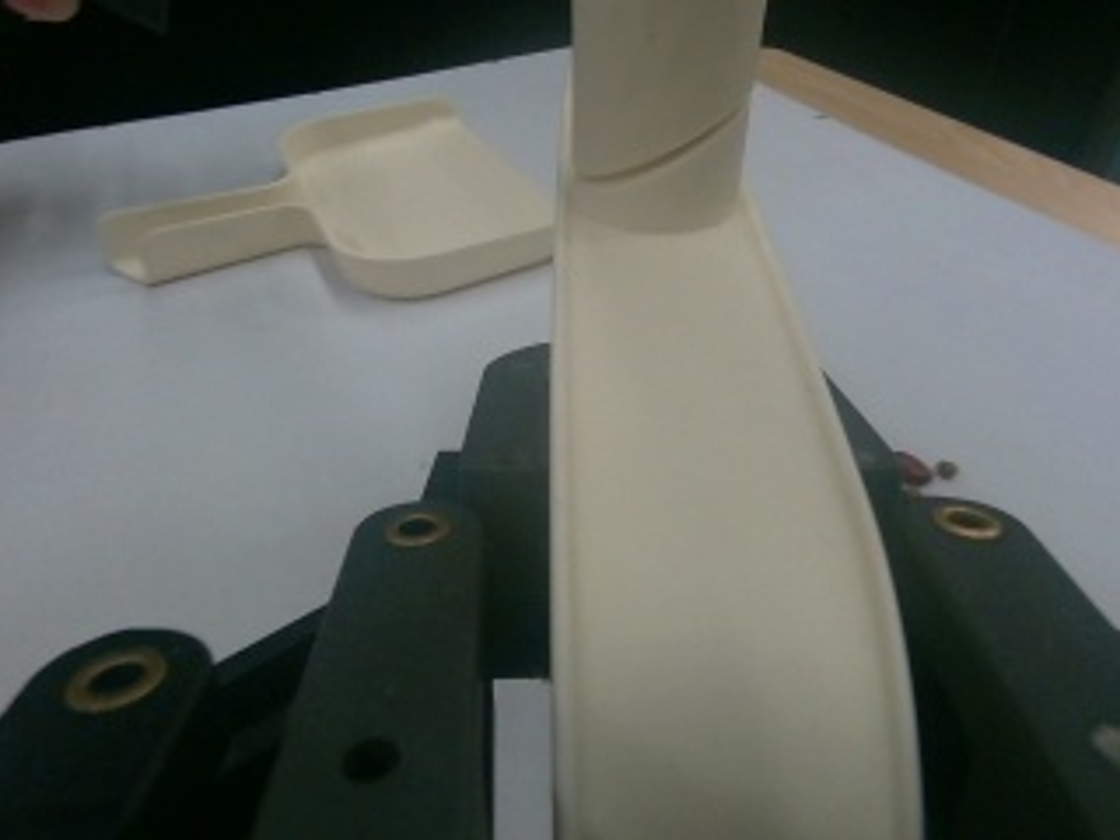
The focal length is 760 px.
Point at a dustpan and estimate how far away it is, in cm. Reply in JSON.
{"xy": [397, 194], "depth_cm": 36.4}
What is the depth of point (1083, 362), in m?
0.252
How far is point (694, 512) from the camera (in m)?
0.073
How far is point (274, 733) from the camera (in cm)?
6.8
